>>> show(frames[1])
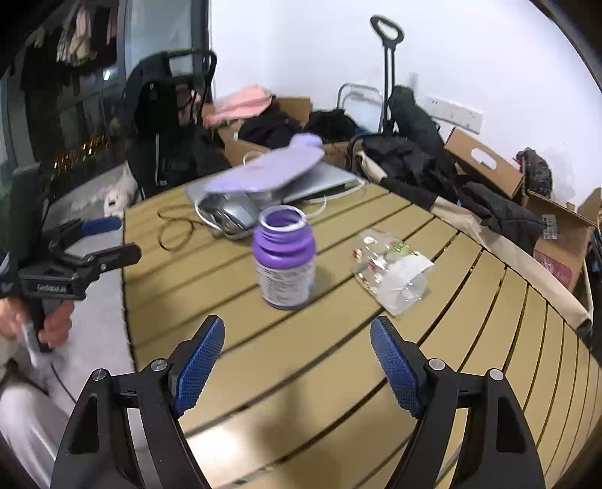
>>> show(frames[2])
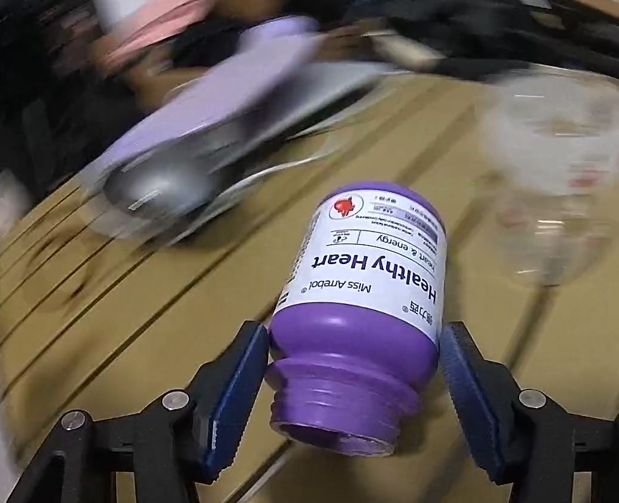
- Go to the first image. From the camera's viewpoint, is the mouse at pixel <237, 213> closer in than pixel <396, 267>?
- No
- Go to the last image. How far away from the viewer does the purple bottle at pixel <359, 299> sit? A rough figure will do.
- The picture puts the purple bottle at pixel <359, 299> at a depth of 10 cm.
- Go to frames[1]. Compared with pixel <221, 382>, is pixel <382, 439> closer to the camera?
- Yes
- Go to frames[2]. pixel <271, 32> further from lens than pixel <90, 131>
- No
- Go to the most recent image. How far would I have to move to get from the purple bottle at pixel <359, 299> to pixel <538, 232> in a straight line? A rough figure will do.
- distance from the purple bottle at pixel <359, 299> to pixel <538, 232> is roughly 13 cm
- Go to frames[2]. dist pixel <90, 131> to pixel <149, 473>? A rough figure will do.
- Between pixel <90, 131> and pixel <149, 473>, the distance is 82 cm.
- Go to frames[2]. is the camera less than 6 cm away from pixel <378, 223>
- No
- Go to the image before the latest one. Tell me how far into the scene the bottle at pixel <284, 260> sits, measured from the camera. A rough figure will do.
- The camera sees the bottle at pixel <284, 260> at a depth of 20 cm.
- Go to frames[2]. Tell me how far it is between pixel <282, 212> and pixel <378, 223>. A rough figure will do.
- A straight line from pixel <282, 212> to pixel <378, 223> would be 12 cm long.
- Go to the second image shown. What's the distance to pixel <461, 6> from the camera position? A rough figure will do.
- The distance between the lens and pixel <461, 6> is 41 cm.
